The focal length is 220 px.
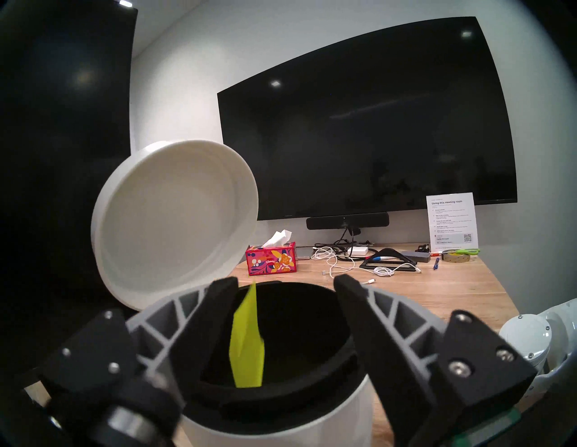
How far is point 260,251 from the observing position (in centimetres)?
101.4

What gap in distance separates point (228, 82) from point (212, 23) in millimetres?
664

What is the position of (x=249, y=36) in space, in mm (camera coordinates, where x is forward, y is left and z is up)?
(1423, 274, 1363)

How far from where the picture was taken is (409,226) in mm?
1181

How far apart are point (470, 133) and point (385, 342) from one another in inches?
49.23

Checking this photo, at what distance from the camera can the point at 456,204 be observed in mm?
948

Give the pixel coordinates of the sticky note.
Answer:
(246, 343)

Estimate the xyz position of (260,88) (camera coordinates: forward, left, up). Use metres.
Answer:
(1.326, 0.171, 0.848)

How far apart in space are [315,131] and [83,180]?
121.3 centimetres

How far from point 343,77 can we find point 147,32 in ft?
7.573

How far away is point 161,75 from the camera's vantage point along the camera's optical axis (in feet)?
6.357

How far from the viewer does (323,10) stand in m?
1.158

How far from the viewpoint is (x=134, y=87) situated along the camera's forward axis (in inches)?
86.74

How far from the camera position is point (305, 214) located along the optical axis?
1.342m

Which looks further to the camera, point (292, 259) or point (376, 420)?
point (292, 259)

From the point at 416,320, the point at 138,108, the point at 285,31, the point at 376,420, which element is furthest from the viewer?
the point at 138,108

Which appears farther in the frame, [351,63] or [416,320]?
[351,63]

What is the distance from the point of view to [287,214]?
1.395m
